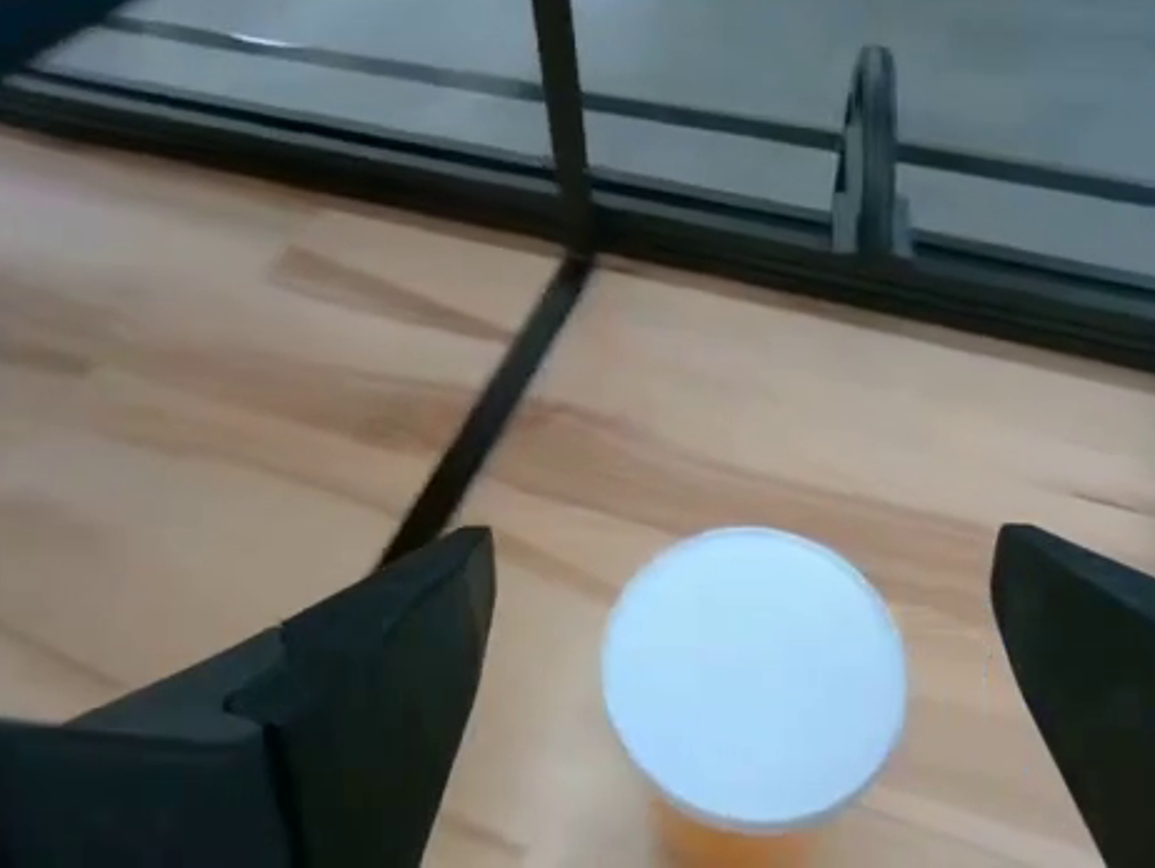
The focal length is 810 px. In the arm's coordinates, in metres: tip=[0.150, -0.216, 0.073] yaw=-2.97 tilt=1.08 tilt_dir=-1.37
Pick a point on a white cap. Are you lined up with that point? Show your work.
White cap: pixel (753, 659)
Going straight down, the gripper lands at: (752, 615)
Gap right in the image ~ 0.000 m
Gap up in the image ~ -0.006 m
Image right, in the arm's axes = (cos(yaw), sin(yaw)) = (cos(-2.97), sin(-2.97)) = (-0.985, -0.171)
Image up, in the arm's axes = (-sin(yaw), cos(yaw)) = (0.171, -0.985)
Move = gap right * image right + gap up * image up = 0.000 * (-0.985, -0.171) + (-0.006) * (0.171, -0.985) = (-0.001, 0.006) m
Target = tip + move = (0.150, -0.216) + (-0.001, 0.006) = (0.149, -0.210) m
Length of the move = sqrt((-0.001)**2 + 0.006**2) = 0.006 m
Lined up (within 0.02 m)? 0.006 < 0.02, so yes
